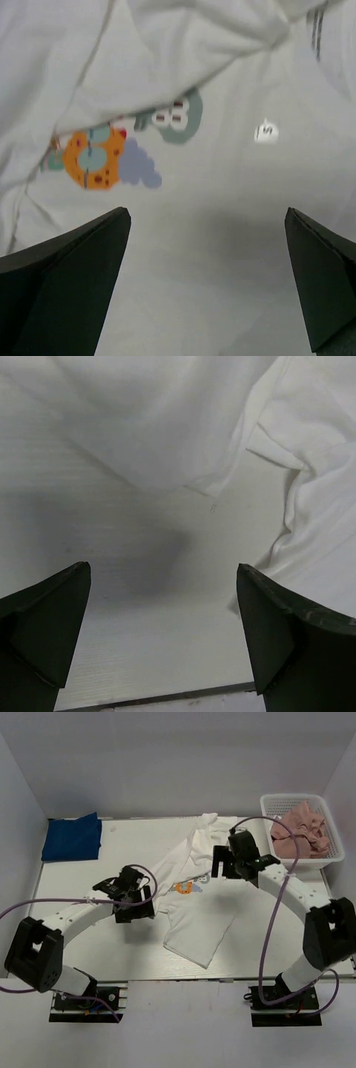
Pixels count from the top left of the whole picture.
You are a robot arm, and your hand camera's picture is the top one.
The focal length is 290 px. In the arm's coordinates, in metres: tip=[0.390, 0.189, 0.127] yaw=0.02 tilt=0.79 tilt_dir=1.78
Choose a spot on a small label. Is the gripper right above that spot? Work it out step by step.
Small label: pixel (265, 132)
Going straight down, the gripper lands at: (235, 188)
Offset right in the picture ≈ 0.024 m
Offset up in the picture ≈ 0.048 m
Picture right, in the arm's axes = (cos(yaw), sin(yaw)) = (cos(0.02), sin(0.02)) = (1.000, 0.020)
Picture up, in the arm's axes = (-sin(yaw), cos(yaw)) = (-0.020, 1.000)
Move = offset right * picture right + offset up * picture up = 0.024 * (1.000, 0.020) + 0.048 * (-0.020, 1.000) = (0.023, 0.048) m
New position = tip + move = (0.390, 0.189) + (0.023, 0.048) = (0.413, 0.237) m
Distance to move = sqrt(0.023^2 + 0.048^2) = 0.053 m
Lined up (within 0.02 m)? 0.053 >= 0.02, so no
